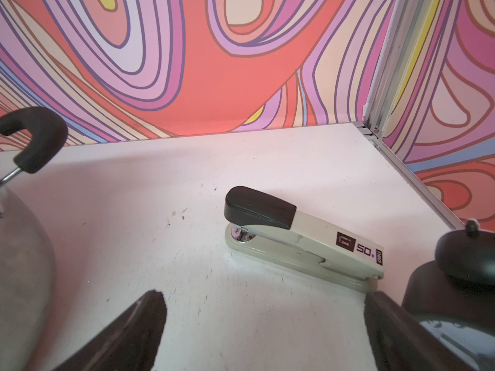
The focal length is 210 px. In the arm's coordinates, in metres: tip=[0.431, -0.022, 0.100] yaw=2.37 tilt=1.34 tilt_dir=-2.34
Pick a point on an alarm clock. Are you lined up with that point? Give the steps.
Alarm clock: pixel (479, 305)
Where the gripper would land, going straight down: (268, 361)
Gap right in the image ≈ 0.108 m
Gap up in the image ≈ 0.005 m
Image right, in the arm's axes = (cos(yaw), sin(yaw)) = (cos(2.37), sin(2.37)) = (-0.717, 0.697)
Image up, in the arm's axes = (-sin(yaw), cos(yaw)) = (-0.697, -0.717)
Move = gap right × image right + gap up × image up = 0.108 × (-0.717, 0.697) + 0.005 × (-0.697, -0.717) = (-0.081, 0.072) m
Goal = tip + move = (0.431, -0.022) + (-0.081, 0.072) = (0.350, 0.050) m
Distance to move = √((-0.081)² + 0.072²) = 0.108 m
Lined up (within 0.02 m)? 0.108 ≥ 0.02, so no
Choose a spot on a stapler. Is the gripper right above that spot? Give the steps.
Stapler: pixel (303, 244)
Where the gripper would land, going straight down: (268, 361)
Gap right in the image ≈ 0.030 m
Gap up in the image ≈ 0.071 m
Image right, in the arm's axes = (cos(yaw), sin(yaw)) = (cos(2.37), sin(2.37)) = (-0.717, 0.697)
Image up, in the arm's axes = (-sin(yaw), cos(yaw)) = (-0.697, -0.717)
Move = gap right × image right + gap up × image up = 0.030 × (-0.717, 0.697) + 0.071 × (-0.697, -0.717) = (-0.071, -0.030) m
Goal = tip + move = (0.431, -0.022) + (-0.071, -0.030) = (0.360, -0.052) m
Distance to move = √((-0.071)² + (-0.030)²) = 0.077 m
Lined up (within 0.02 m)? 0.077 ≥ 0.02, so no
